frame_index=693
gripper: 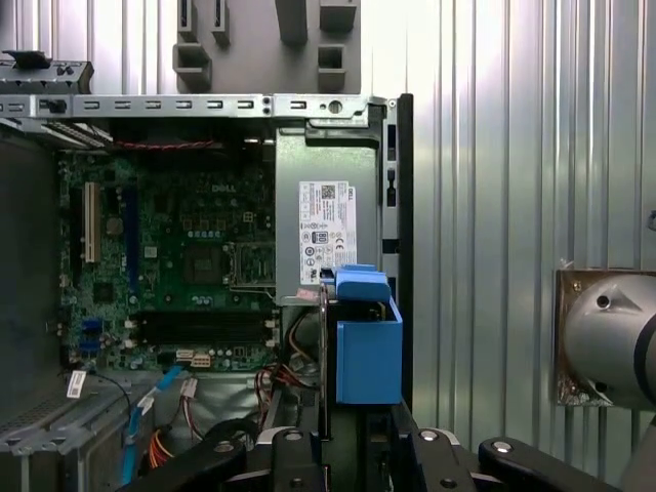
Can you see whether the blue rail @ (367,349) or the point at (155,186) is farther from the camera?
the point at (155,186)
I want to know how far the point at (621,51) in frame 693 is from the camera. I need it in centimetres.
47.1 cm
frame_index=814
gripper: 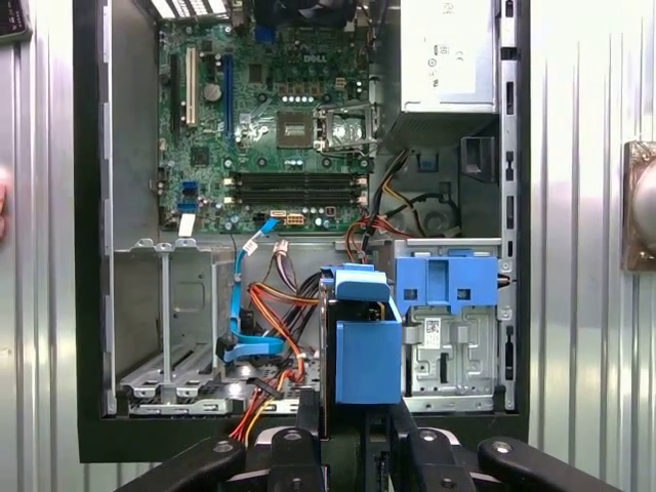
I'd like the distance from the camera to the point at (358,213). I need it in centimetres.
47.1 cm
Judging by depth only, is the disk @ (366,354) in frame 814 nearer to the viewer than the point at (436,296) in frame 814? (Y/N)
Y
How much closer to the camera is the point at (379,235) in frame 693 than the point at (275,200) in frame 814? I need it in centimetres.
16.1 cm
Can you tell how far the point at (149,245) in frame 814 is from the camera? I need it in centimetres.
32.8 cm
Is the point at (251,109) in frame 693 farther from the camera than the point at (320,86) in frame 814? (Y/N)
N
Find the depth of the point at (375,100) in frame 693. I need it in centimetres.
29.3 cm
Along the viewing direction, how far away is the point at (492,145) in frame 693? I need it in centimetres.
46.8 cm
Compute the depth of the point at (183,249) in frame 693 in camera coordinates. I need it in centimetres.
44.3 cm
